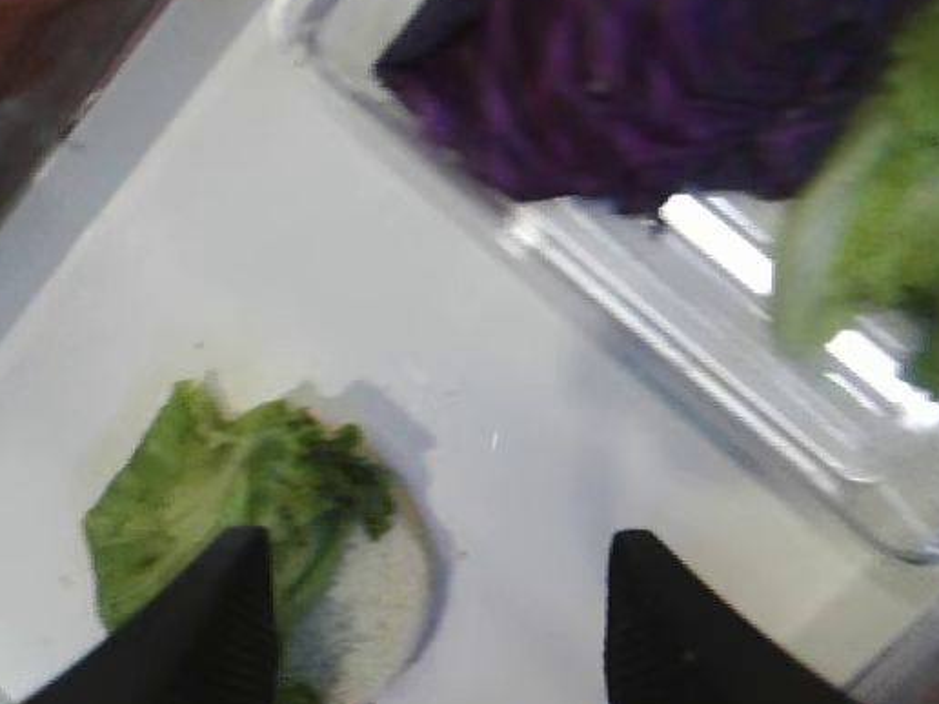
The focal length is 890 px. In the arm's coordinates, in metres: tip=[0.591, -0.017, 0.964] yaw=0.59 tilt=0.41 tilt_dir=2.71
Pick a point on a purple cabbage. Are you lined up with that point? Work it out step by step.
Purple cabbage: at (632, 75)
Spot straight below the gripper: (542, 452)
Offset right in the picture: about 0.023 m
Offset up in the picture: about 0.094 m
Picture right, in the arm's axes = (cos(yaw), sin(yaw)) = (cos(0.59), sin(0.59)) = (0.831, 0.556)
Picture up, in the arm's axes = (-sin(yaw), cos(yaw)) = (-0.556, 0.831)
Move = offset right * picture right + offset up * picture up = 0.023 * (0.831, 0.556) + 0.094 * (-0.556, 0.831) = (-0.033, 0.091) m
Goal = tip + move = (0.591, -0.017) + (-0.033, 0.091) = (0.558, 0.074) m
Length of the move = sqrt((-0.033)^2 + 0.091^2) = 0.097 m
Lined up (within 0.02 m)? 0.097 >= 0.02, so no
